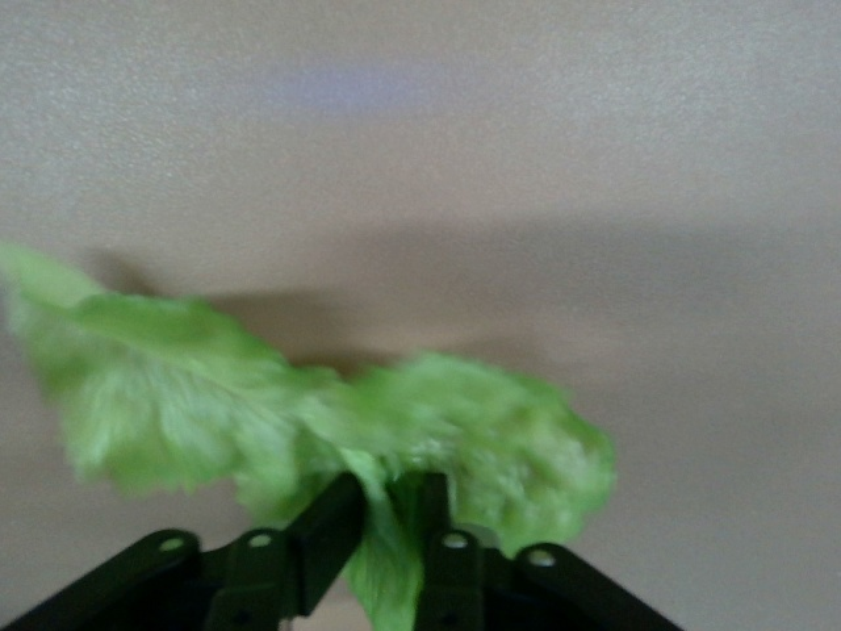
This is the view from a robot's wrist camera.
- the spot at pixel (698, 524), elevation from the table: 0 cm
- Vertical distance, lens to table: 14 cm
